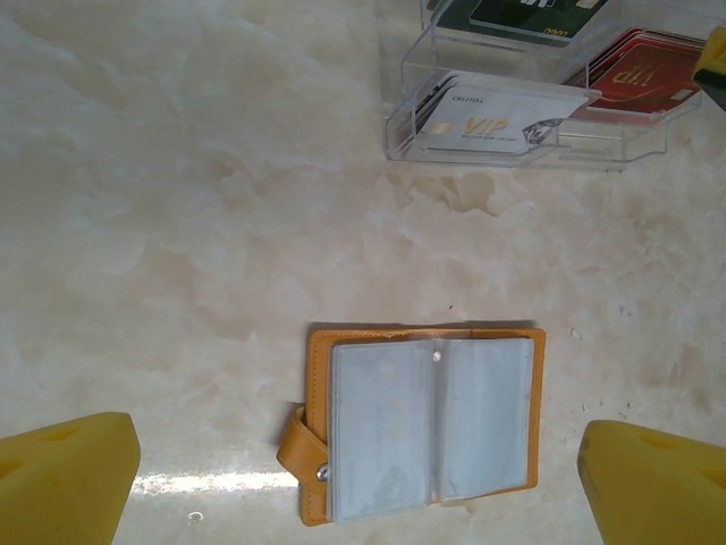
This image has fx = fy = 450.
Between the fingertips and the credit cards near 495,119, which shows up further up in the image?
The credit cards near 495,119.
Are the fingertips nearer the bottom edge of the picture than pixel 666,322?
Yes.
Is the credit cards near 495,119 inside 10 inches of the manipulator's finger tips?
Yes.
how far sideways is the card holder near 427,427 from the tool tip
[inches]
right 1.5
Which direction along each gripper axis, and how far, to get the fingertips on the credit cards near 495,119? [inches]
right 2.8, then up 1.7, then forward 7.1
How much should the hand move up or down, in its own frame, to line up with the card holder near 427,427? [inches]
down 4.6
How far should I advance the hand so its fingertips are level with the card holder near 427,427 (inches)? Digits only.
4.8
